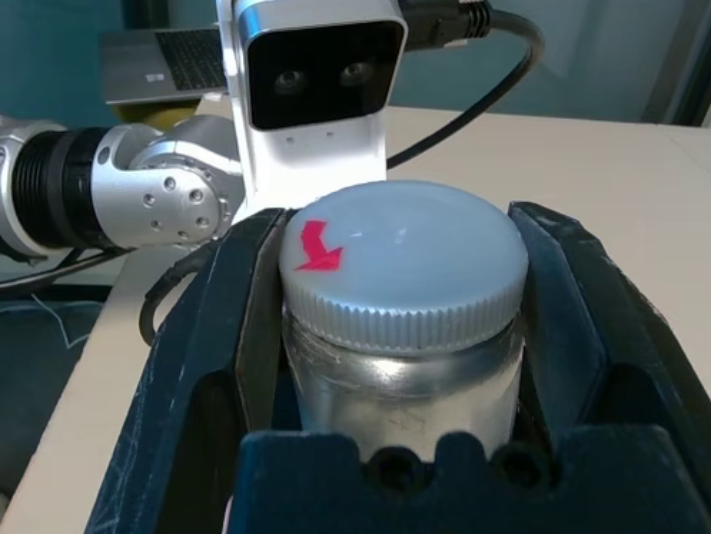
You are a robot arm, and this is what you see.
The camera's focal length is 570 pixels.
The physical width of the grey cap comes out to 5 cm.
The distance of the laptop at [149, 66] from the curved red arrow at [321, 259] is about 72 cm.
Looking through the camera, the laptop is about 75 cm away.
